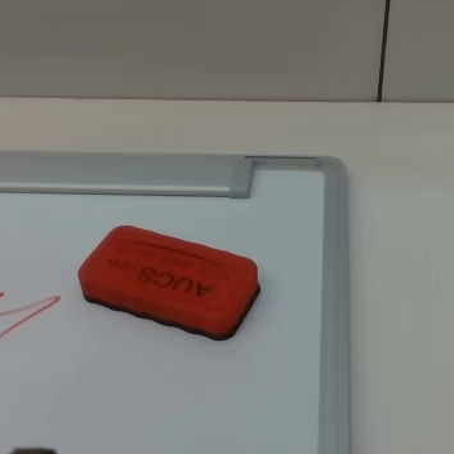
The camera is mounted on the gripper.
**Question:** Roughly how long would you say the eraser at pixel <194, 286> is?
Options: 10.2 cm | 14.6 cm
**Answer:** 10.2 cm

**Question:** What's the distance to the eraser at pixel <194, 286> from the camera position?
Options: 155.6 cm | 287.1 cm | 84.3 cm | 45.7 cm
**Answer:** 45.7 cm

